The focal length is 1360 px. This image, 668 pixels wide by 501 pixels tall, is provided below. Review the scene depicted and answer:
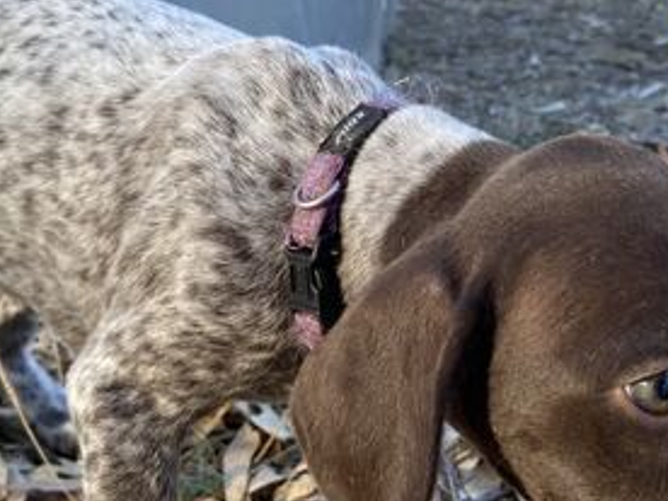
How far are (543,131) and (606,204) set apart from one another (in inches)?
163

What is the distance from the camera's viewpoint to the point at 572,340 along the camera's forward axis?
1.99m

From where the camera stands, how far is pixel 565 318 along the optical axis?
2.00 meters

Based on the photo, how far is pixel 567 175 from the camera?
2.19 m

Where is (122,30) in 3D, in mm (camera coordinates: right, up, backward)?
(-516, 538, -3402)

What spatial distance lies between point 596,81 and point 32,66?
4798 mm

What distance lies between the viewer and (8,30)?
11.4 ft

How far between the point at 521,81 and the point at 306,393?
579 centimetres

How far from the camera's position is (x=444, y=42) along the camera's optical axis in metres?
8.79

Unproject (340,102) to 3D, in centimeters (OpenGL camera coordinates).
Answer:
(1, 32, -299)

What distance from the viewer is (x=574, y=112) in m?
6.79

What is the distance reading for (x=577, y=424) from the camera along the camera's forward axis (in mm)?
2009

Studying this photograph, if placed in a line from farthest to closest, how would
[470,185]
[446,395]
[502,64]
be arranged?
1. [502,64]
2. [470,185]
3. [446,395]

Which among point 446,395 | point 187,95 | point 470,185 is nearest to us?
point 446,395

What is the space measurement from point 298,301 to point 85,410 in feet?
1.62

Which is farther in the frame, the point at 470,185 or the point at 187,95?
the point at 187,95

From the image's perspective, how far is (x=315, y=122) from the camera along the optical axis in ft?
9.64

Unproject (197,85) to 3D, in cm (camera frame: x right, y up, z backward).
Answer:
(-30, 36, -304)

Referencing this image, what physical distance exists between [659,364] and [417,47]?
689 centimetres

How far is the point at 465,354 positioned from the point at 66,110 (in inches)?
59.9

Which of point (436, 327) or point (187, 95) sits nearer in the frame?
point (436, 327)

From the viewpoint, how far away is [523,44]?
8730 millimetres

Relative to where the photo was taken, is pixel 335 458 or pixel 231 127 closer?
pixel 335 458
